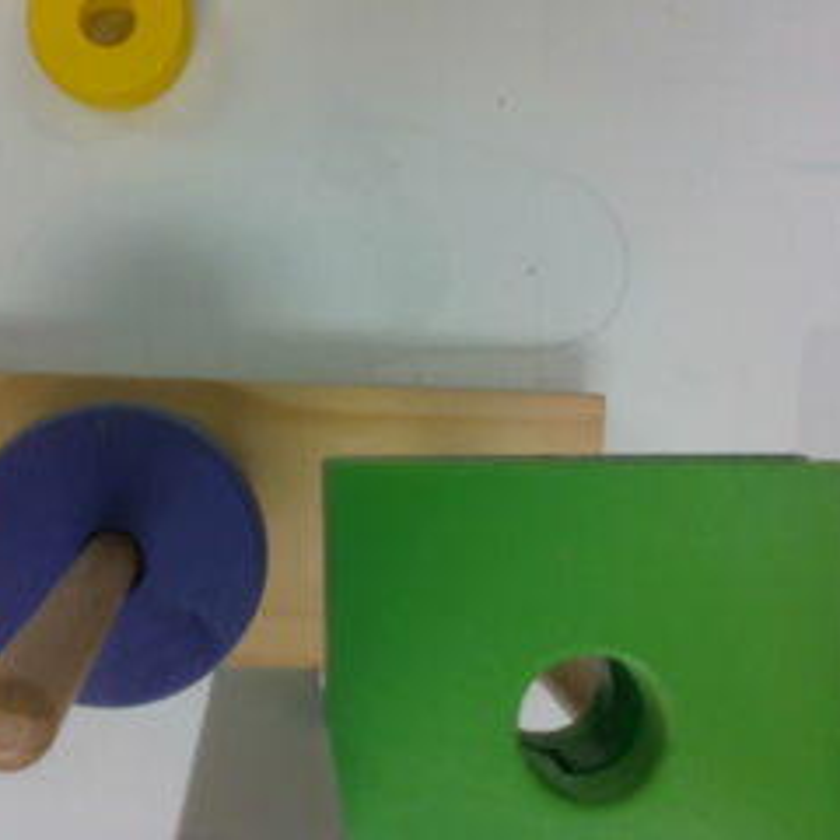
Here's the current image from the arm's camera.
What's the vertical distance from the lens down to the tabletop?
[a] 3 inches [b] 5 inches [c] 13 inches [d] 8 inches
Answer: c
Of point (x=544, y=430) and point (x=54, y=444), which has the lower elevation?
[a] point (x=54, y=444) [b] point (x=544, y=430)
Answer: b
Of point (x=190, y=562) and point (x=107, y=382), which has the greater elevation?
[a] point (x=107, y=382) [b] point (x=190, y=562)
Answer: b
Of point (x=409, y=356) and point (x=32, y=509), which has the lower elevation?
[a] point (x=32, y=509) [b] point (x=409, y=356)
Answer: b
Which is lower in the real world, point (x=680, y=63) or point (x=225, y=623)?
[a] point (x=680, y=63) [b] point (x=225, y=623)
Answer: a
